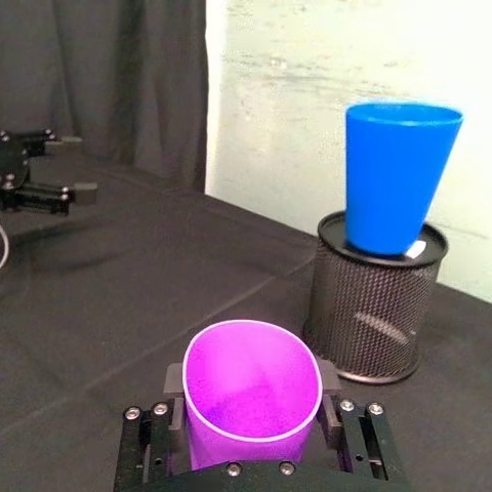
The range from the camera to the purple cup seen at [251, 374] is 171 mm.
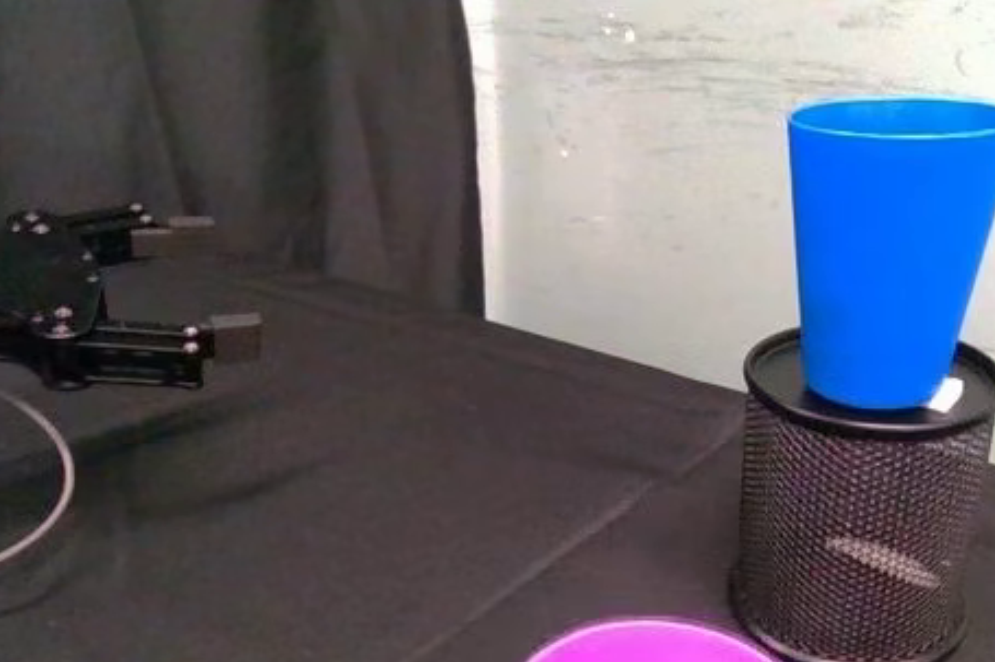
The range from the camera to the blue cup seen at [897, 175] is 218 mm.
